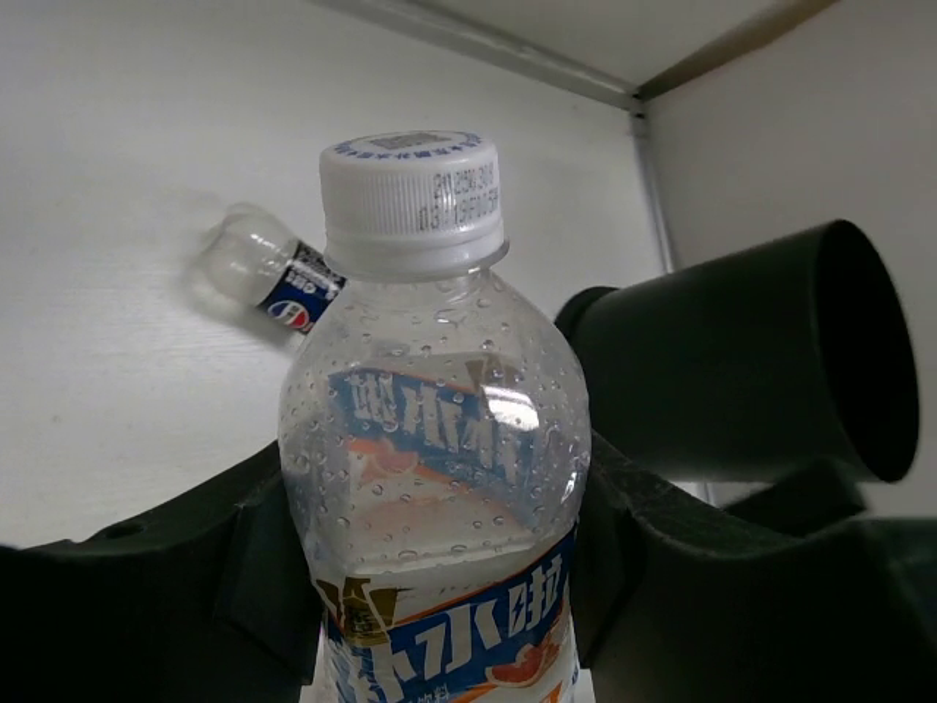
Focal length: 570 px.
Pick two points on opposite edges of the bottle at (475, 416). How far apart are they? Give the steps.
Actual span ≈ 5.5 cm
Edges: (281, 416), (587, 416)
Span in pixels = 587 - 281 = 306 px
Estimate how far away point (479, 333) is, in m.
0.098
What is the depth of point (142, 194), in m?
0.377
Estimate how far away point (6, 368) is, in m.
0.320
